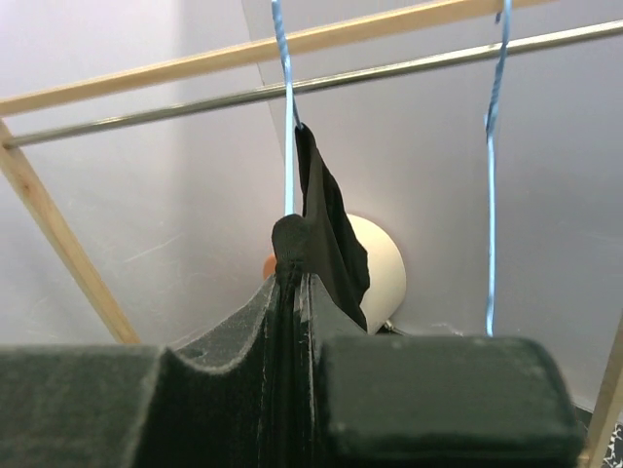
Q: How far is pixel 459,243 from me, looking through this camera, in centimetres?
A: 63.0 centimetres
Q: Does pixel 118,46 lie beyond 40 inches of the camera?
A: no
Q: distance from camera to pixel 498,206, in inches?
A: 21.9 inches
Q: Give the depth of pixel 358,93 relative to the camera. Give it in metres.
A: 0.621 metres
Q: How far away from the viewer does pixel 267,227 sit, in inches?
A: 31.7 inches
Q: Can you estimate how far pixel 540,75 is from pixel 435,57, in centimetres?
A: 26.1 centimetres
